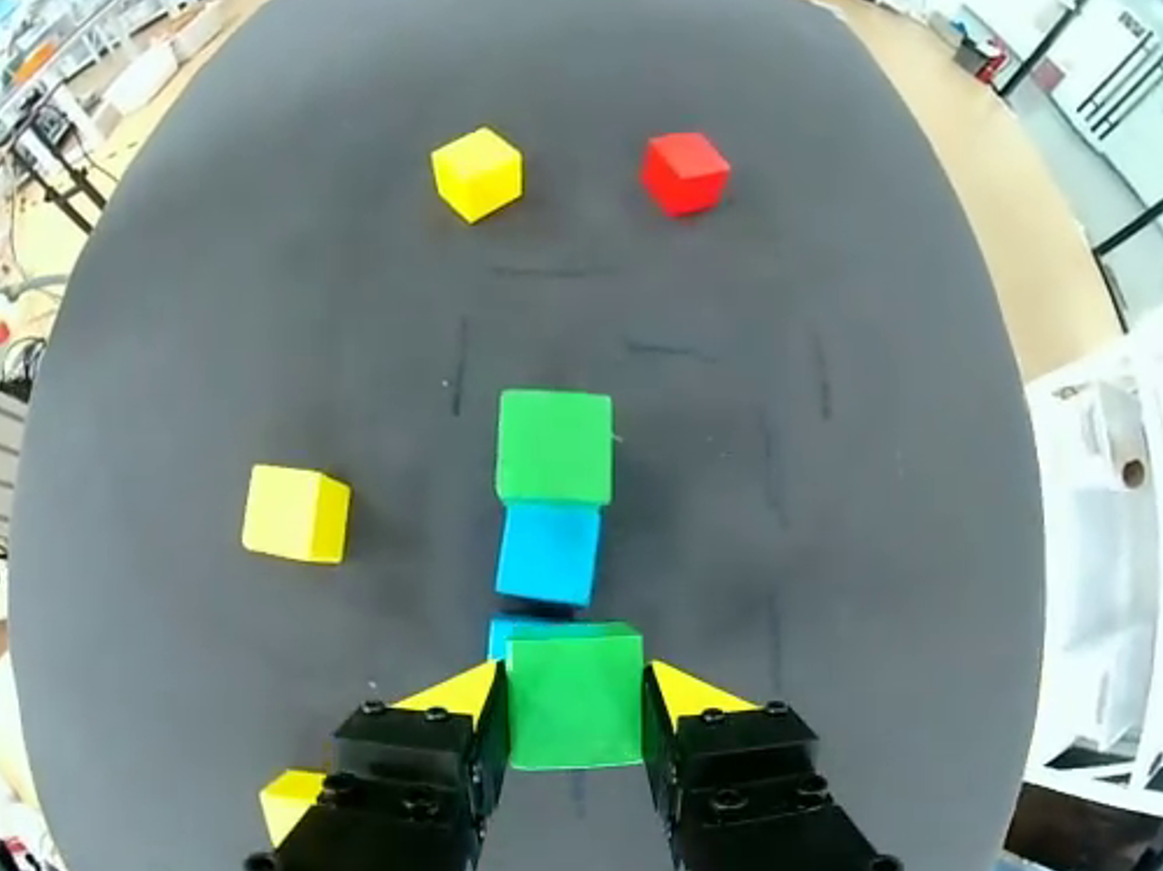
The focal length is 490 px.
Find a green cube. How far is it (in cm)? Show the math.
Position in the image: (555, 457)
Edge pixels: (500, 445), (611, 448)
Size in the image = √((611 − 500)² + (448 − 445)²) = 111 px
Physical size ≈ 3.0 cm
Distance = focal length × physical size ÷ size in the image = 490 × 3.0 ÷ 111 = 13.2 cm
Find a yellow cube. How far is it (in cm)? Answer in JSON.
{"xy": [476, 168], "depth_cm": 17.9}
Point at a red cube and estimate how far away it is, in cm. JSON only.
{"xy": [684, 173], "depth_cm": 19.0}
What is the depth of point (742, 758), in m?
0.063
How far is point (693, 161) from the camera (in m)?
0.192
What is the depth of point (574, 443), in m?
0.131
